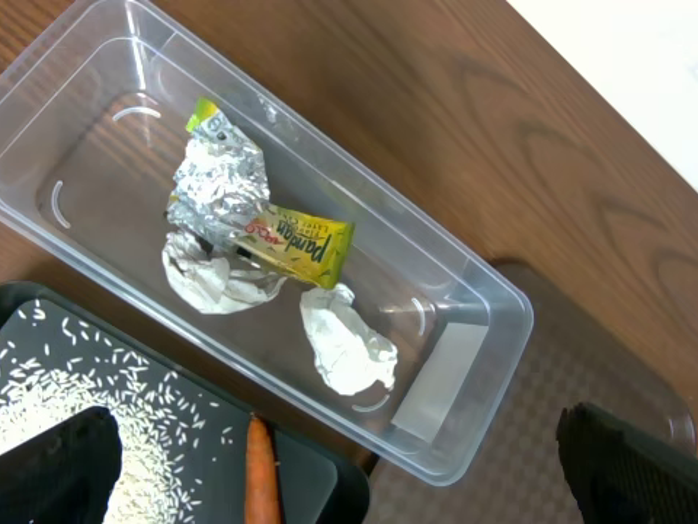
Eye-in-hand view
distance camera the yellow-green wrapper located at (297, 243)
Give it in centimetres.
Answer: 31.9 cm.
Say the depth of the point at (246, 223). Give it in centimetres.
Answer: 31.0 cm.
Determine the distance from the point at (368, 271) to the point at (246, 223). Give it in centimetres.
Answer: 11.2 cm.
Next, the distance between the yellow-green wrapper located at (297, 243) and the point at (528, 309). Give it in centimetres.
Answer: 15.8 cm.
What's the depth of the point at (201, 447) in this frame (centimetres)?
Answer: 32.0 cm.
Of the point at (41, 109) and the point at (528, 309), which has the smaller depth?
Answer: The point at (41, 109).
